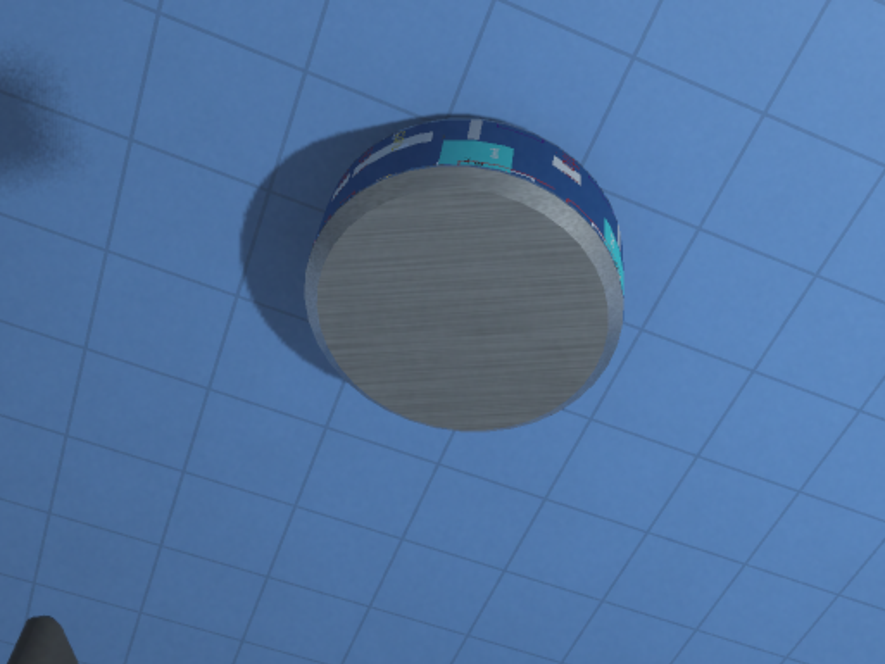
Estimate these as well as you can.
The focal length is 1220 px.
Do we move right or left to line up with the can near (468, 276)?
Left!

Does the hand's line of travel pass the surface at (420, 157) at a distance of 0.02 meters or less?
No

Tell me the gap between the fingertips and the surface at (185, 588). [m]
approx 0.333 meters

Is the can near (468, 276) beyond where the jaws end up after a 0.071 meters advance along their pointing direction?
Yes

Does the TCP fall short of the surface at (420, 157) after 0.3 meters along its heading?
No

